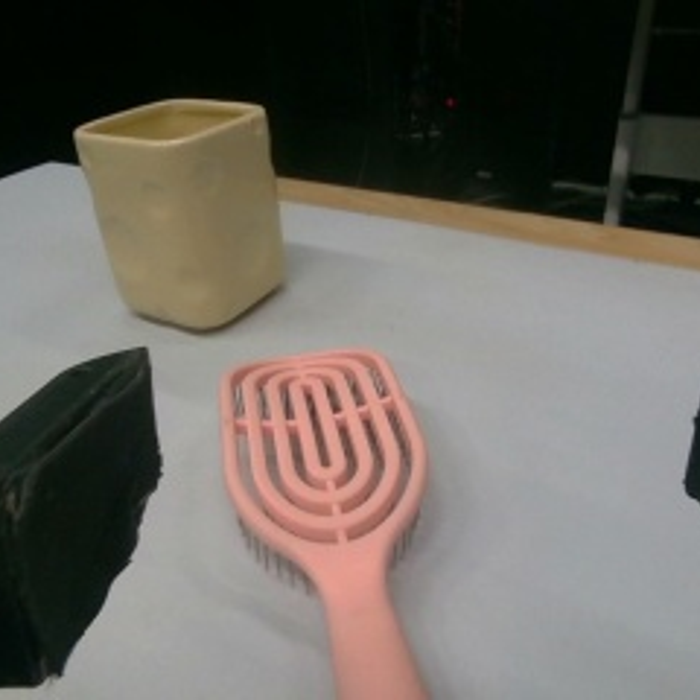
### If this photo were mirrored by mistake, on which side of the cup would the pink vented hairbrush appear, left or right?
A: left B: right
A

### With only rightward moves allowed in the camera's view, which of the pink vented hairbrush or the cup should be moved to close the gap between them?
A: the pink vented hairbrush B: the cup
B

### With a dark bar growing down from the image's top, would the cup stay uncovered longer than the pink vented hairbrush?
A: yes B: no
B

